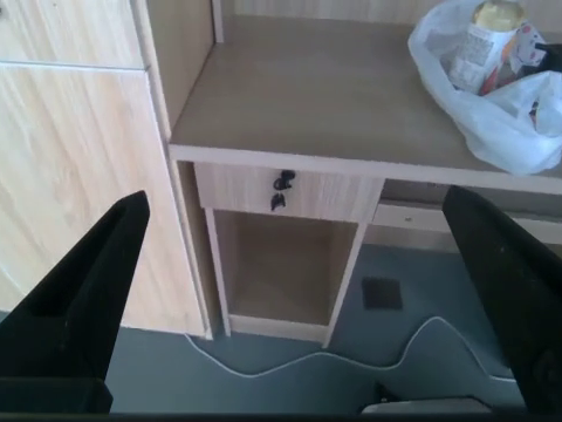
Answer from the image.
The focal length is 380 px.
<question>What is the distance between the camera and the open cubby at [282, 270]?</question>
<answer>37.2 in.</answer>
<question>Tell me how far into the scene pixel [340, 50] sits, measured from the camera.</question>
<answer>About 26.1 in.</answer>
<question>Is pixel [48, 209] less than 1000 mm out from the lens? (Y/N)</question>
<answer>Y</answer>
